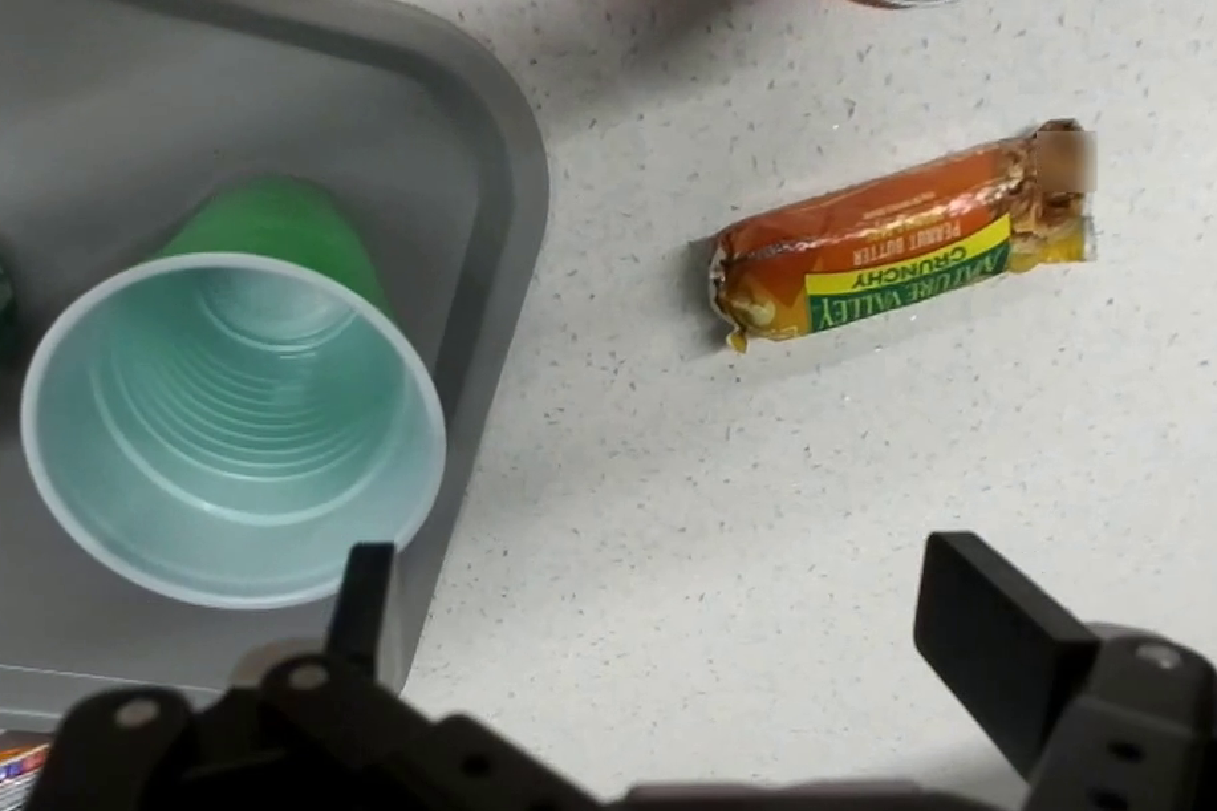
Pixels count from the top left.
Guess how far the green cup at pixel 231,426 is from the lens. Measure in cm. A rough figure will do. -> Maybe 28 cm.
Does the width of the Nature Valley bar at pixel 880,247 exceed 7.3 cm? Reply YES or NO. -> NO
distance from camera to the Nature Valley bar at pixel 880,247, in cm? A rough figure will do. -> It's roughly 31 cm from the lens.
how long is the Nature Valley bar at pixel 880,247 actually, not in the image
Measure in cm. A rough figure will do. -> close to 13 cm
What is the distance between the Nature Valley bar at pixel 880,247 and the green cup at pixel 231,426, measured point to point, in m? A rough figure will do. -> They're about 0.21 m apart.
